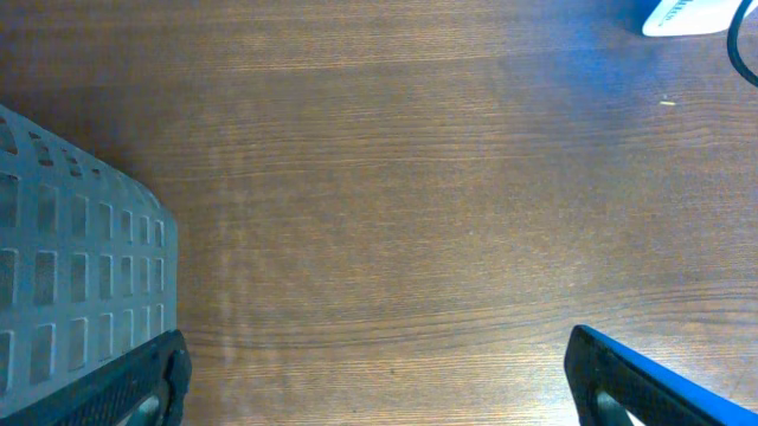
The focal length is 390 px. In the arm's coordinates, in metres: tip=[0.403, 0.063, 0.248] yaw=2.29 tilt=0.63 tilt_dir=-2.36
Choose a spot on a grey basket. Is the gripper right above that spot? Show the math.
Grey basket: at (88, 226)
Spot straight below the gripper: (393, 300)
Offset right in the picture ~ -0.175 m
Offset up in the picture ~ 0.047 m
Picture right, in the arm's axes = (cos(yaw), sin(yaw)) = (cos(2.29), sin(2.29)) = (-0.659, 0.752)
Picture up, in the arm's axes = (-sin(yaw), cos(yaw)) = (-0.752, -0.659)
Move = offset right * picture right + offset up * picture up = -0.175 * (-0.659, 0.752) + 0.047 * (-0.752, -0.659) = (0.080, -0.163) m
Target = tip + move = (0.403, 0.063) + (0.080, -0.163) = (0.483, -0.100) m
Distance to move = sqrt(0.080**2 + (-0.163)**2) = 0.182 m
Lined up (within 0.02 m)? 0.182 >= 0.02, so no
